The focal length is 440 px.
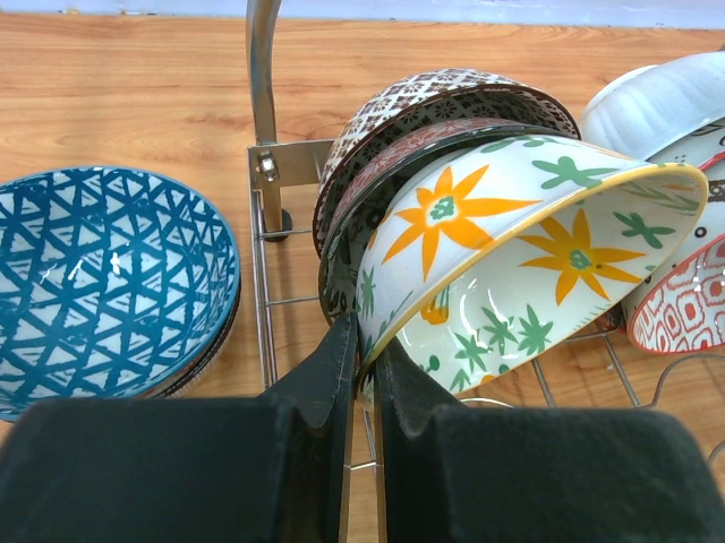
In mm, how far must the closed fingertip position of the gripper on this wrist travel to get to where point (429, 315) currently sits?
40

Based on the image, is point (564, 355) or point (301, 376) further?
point (564, 355)

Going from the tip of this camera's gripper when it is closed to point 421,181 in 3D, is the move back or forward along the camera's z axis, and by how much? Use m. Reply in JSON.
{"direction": "back", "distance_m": 0.024}

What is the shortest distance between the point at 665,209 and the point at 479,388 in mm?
135

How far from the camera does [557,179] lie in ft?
0.316

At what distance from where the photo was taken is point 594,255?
0.551ft

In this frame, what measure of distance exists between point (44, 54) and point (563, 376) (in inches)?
17.11

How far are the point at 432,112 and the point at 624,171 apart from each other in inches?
2.84

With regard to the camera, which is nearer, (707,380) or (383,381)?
(383,381)

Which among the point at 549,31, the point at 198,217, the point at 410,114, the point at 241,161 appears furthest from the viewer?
the point at 549,31

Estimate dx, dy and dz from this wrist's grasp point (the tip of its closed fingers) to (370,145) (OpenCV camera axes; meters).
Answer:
(0.001, -0.064, 0.006)

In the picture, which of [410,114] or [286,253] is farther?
[286,253]

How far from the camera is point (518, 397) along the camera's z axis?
0.242 metres

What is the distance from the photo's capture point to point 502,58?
408 millimetres

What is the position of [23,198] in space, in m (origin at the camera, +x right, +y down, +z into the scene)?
(-0.149, -0.033, 0.188)

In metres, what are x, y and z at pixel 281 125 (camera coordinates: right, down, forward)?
(-0.065, -0.112, 0.328)

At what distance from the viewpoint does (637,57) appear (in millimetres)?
438

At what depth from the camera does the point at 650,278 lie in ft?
0.589

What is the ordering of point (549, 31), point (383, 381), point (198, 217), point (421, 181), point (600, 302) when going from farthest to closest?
point (549, 31), point (198, 217), point (600, 302), point (421, 181), point (383, 381)

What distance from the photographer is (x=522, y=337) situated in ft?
0.605

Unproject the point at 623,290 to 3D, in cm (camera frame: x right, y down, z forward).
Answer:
(9.6, 0.6, 16.7)

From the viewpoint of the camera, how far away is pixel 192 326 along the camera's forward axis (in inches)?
8.00

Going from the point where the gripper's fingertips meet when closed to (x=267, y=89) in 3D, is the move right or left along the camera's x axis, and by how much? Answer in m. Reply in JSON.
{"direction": "left", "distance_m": 0.042}

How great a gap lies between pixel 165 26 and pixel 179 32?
0.014 m

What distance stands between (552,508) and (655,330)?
223 millimetres

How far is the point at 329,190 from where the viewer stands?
16.1 centimetres

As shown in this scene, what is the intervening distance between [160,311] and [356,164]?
0.405ft
